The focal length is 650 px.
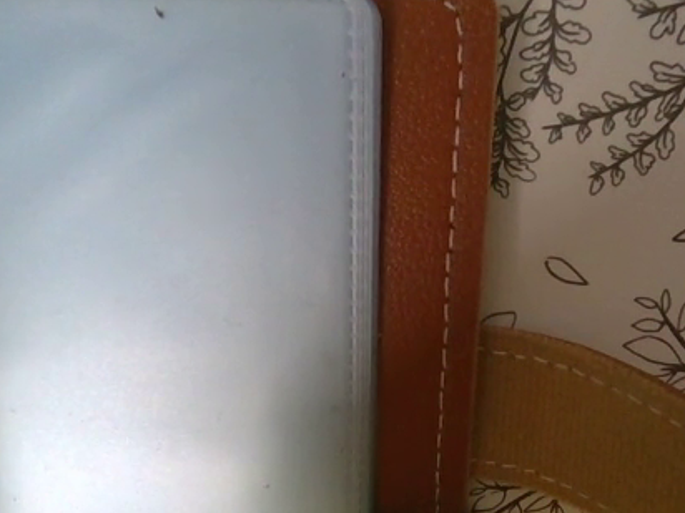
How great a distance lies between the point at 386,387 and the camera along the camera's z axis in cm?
7.9

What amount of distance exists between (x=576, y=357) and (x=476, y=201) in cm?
2.4

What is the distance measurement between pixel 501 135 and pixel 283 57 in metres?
0.026

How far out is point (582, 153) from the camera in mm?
74

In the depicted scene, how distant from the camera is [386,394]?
7.9 centimetres

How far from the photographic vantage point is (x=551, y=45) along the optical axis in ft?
0.239

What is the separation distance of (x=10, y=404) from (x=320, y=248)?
0.047m

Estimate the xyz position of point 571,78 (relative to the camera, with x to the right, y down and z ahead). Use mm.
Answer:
(26, -20, 73)

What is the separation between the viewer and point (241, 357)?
8.0 centimetres

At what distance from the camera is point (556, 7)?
72 mm

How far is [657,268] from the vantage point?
2.92 inches

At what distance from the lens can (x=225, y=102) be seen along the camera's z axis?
0.239 feet

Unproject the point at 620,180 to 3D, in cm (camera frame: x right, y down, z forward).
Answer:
(3.3, -0.9, 7.3)

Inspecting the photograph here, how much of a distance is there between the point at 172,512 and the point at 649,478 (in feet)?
0.204

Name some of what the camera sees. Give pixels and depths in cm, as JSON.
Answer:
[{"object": "strap", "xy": [667, 478], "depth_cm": 7.1}]
